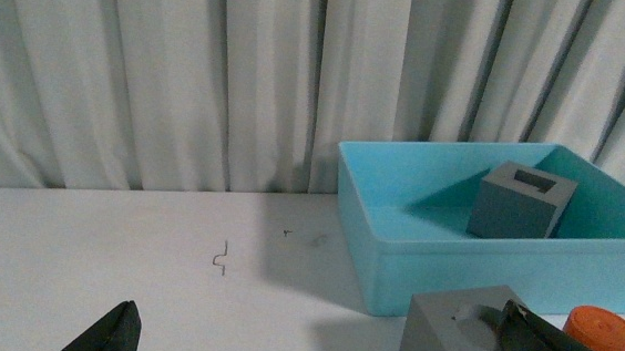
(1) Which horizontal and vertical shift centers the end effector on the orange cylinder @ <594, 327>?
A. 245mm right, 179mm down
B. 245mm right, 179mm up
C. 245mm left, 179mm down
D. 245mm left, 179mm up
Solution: A
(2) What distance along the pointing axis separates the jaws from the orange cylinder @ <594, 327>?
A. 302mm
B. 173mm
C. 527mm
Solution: B
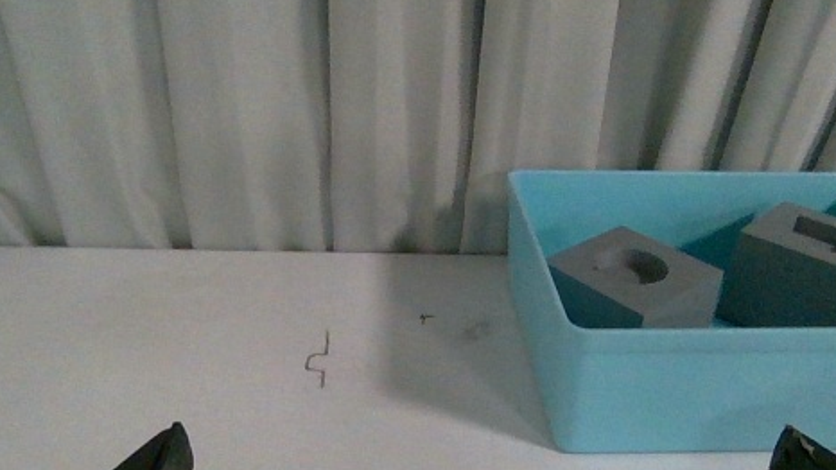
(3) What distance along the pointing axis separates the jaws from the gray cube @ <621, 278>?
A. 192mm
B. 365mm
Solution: B
